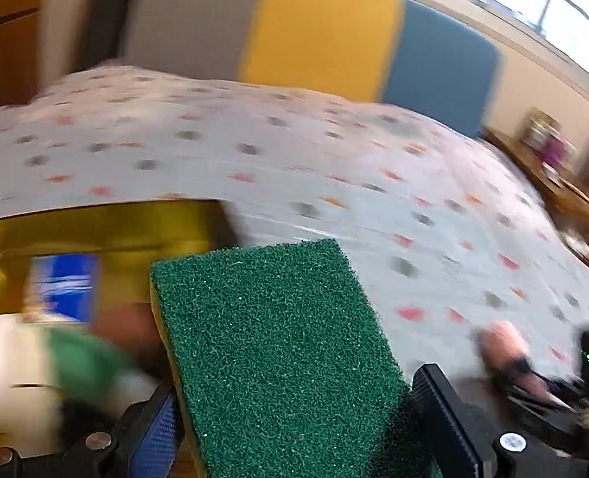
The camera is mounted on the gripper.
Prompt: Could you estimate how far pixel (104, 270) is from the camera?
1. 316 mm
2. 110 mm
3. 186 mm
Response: 1.

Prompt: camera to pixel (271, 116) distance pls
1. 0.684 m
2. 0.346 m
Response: 1.

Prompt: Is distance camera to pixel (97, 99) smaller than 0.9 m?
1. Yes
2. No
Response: 1.

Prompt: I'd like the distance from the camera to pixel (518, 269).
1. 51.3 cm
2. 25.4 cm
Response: 1.

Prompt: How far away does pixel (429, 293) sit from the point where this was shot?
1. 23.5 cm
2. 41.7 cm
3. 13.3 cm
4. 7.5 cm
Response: 2.

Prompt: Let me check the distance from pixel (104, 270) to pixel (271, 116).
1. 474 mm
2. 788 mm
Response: 1.

